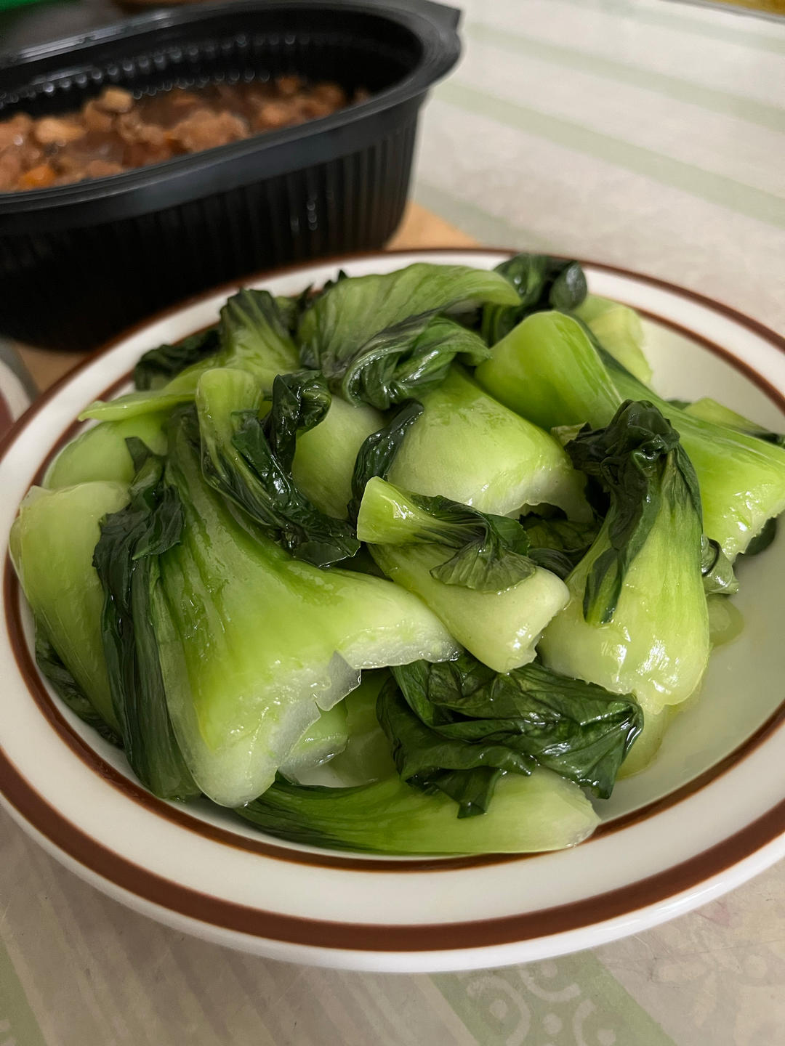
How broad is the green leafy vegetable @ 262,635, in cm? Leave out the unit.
5.3
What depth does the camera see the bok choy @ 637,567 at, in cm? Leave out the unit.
22.9
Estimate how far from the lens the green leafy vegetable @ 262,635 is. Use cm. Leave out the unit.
22.3
